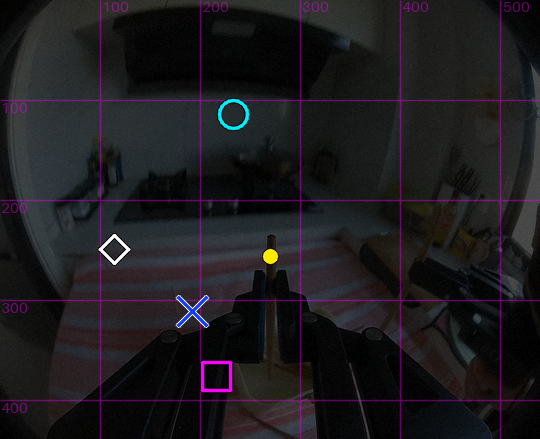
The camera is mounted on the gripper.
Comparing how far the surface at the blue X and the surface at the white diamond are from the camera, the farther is the surface at the white diamond.
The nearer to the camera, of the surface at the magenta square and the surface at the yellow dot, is the surface at the magenta square.
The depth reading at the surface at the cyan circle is 93.6 centimetres.
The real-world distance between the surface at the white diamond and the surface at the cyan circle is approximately 81.8 centimetres.
